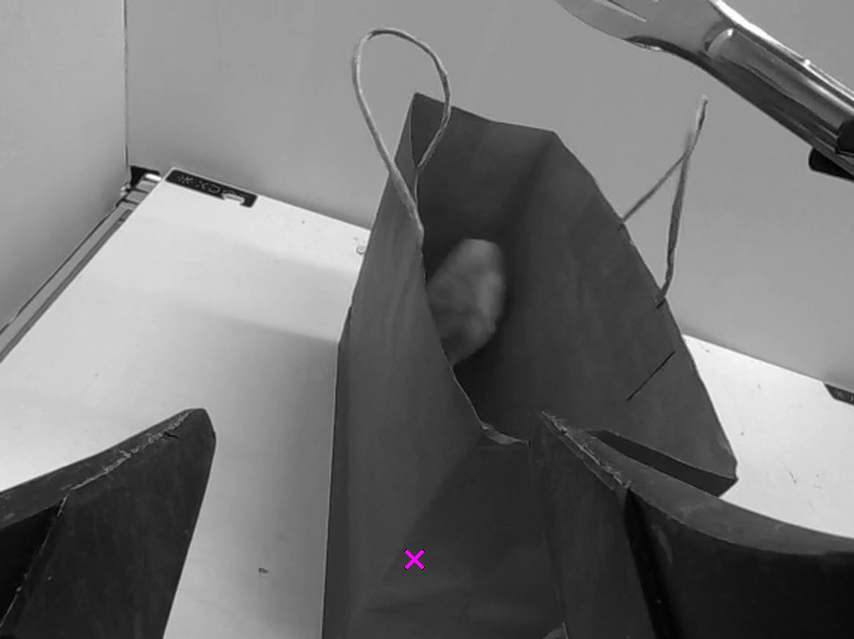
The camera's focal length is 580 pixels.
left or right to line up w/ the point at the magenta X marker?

right

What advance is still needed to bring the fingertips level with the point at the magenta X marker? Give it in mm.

16 millimeters or so.

